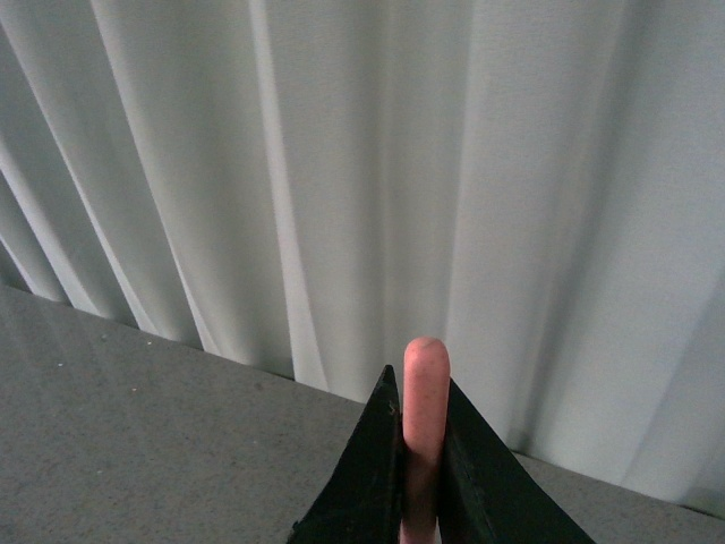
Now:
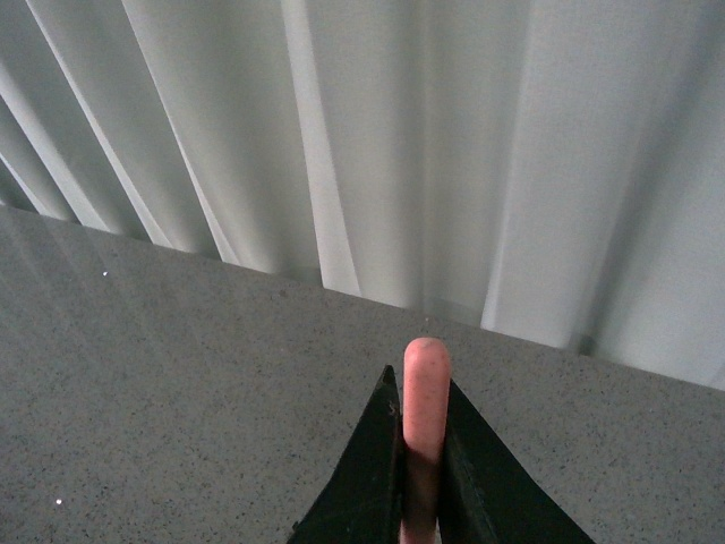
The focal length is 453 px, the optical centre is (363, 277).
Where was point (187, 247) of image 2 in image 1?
[172, 335]
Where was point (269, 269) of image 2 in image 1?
[246, 361]
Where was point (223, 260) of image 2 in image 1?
[205, 349]
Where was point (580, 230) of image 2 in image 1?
[507, 355]
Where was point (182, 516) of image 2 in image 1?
out of view
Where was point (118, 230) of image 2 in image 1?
[108, 315]
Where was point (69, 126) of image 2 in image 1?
[74, 227]
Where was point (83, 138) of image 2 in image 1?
[85, 238]
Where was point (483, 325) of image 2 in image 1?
hidden
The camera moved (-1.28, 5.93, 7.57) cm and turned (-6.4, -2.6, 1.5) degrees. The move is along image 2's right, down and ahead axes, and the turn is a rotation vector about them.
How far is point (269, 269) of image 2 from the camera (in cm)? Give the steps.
Same point in image 1: (246, 361)
Lens distortion: small
Without the rotation = (246, 361) rotated by (6.4, 2.6, -1.5) degrees = (271, 312)
Parallax in y = 312 - 269 = 43 px
Pixels from centre = 312 - 277 = 35 px
Depth = (focal length * move down - pixels from centre * move ahead) / parallax = (453 * 5.93 - 35 * 7.57) / 43 = (2686.29 - 264.95) / 43 = 2421.34 / 43 = 56.3 cm
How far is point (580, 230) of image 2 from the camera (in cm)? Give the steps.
Same point in image 1: (507, 355)
Lens distortion: small
Without the rotation = (507, 355) rotated by (6.4, 2.6, -1.5) degrees = (529, 300)
Parallax in y = 300 - 230 = 70 px
Pixels from centre = 300 - 277 = 23 px
Depth = (focal length * move down - pixels from centre * move ahead) / parallax = (453 * 5.93 - 23 * 7.57) / 70 = (2686.29 - 174.11) / 70 = 2512.18 / 70 = 35.9 cm
